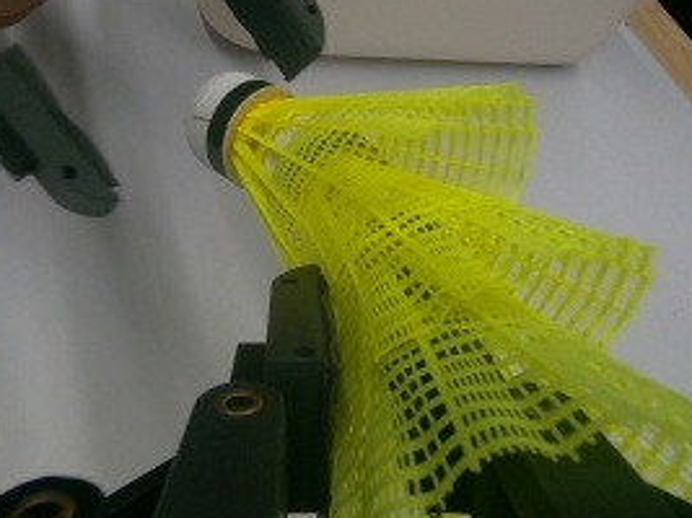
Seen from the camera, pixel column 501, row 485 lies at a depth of 0.06 m.
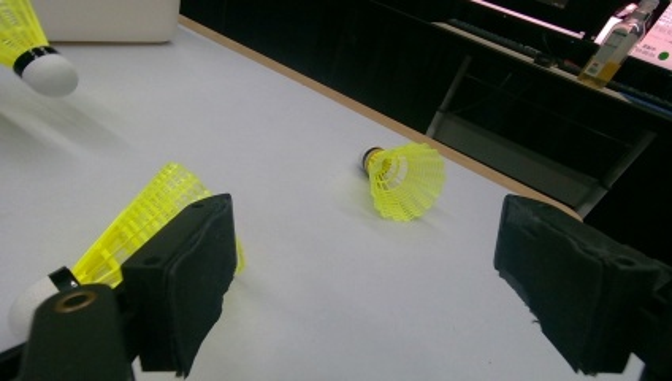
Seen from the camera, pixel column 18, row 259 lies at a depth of 0.16 m.
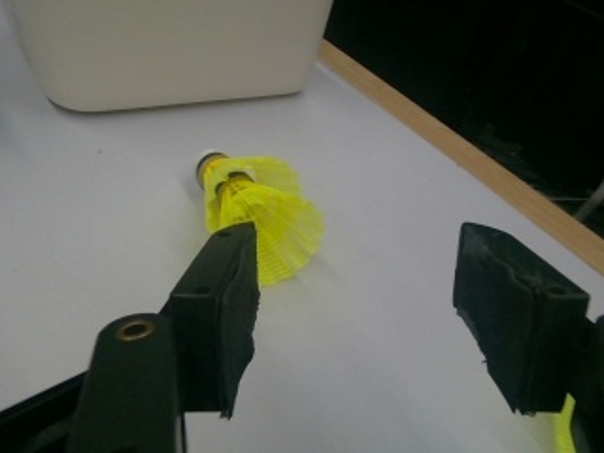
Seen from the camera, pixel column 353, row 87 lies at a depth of 0.51 m.
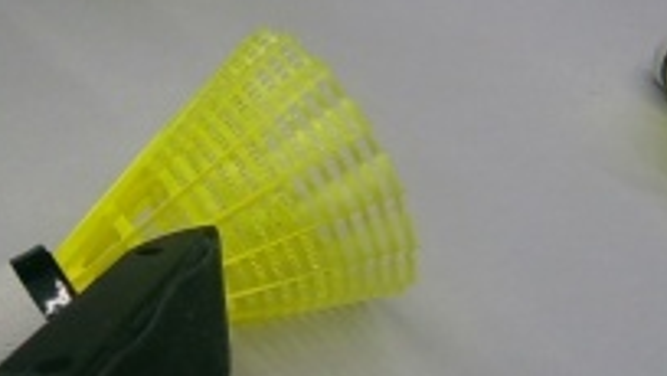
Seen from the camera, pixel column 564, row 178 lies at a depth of 0.22 m.
